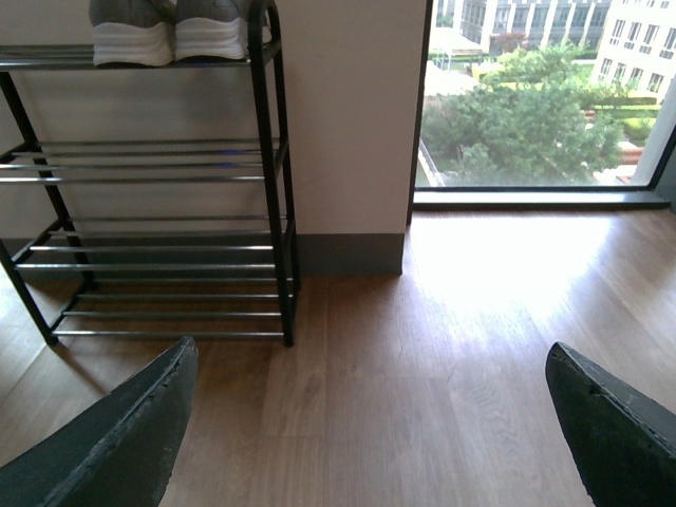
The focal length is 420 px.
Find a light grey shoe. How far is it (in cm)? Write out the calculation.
Pixel: (132, 29)
Endpoints: (93, 33), (173, 33)
Span in pixels = 173 - 93 = 80 px
Physical span ≈ 9.2 cm
Depth = focal length × physical span / span in pixels = 420 × 9.2 / 80 = 48.3 cm
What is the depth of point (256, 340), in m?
0.82
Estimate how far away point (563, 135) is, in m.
1.25
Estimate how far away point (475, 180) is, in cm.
130.7
